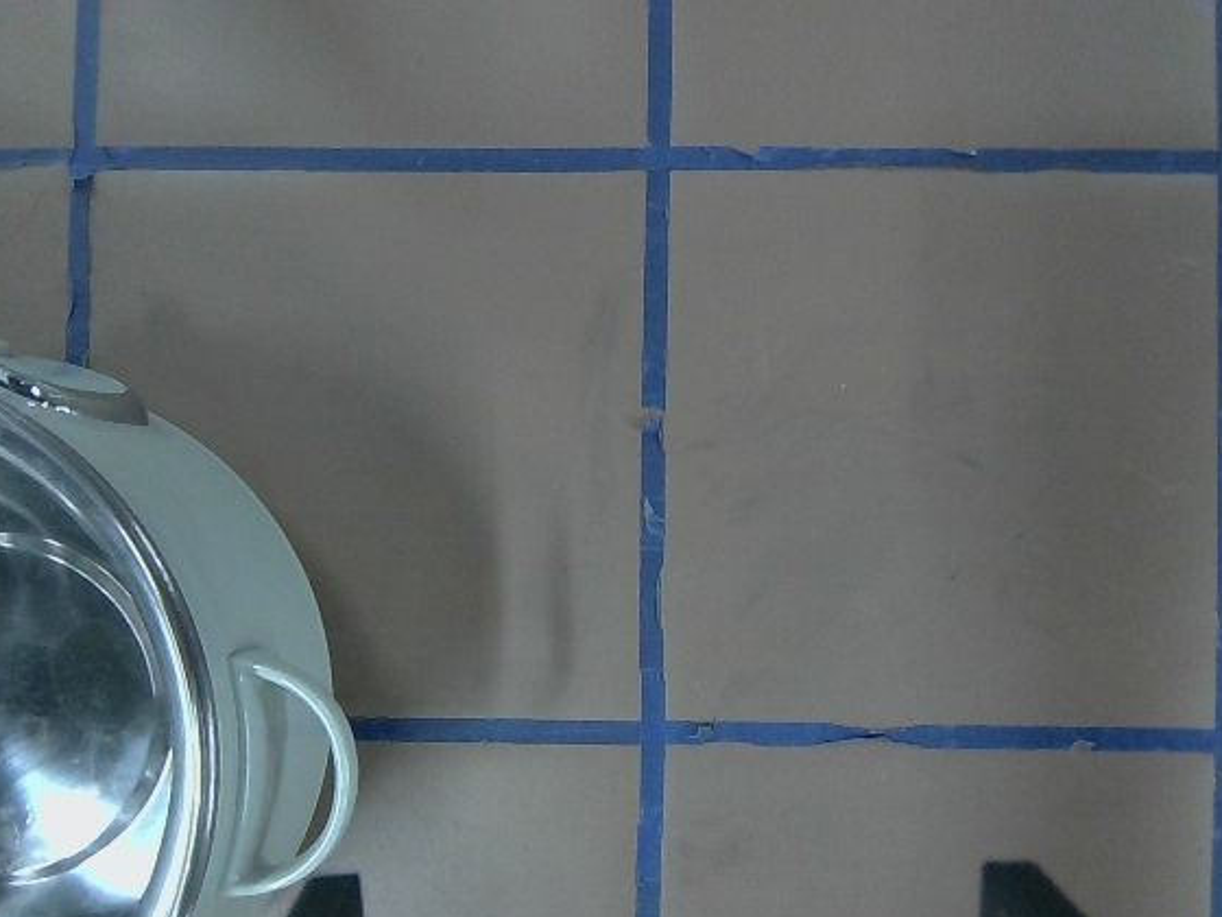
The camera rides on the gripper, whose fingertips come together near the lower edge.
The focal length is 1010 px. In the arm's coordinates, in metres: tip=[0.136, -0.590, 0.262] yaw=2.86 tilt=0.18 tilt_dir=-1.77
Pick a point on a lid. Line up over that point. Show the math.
Lid: at (44, 693)
Going straight down, the gripper lands at: (631, 705)
Offset right in the image ≈ -0.223 m
Offset up in the image ≈ 0.014 m
Image right, in the arm's axes = (cos(yaw), sin(yaw)) = (cos(2.86), sin(2.86)) = (-0.961, 0.278)
Image up, in the arm's axes = (-sin(yaw), cos(yaw)) = (-0.278, -0.961)
Move = offset right · image right + offset up · image up = -0.223 · (-0.961, 0.278) + 0.014 · (-0.278, -0.961) = (0.210, -0.075) m
New position = tip + move = (0.136, -0.590) + (0.210, -0.075) = (0.346, -0.665) m
Distance to move = √(0.210² + (-0.075)²) = 0.223 m
Lined up before moving (within 0.02 m)? 0.223 ≥ 0.02, so no
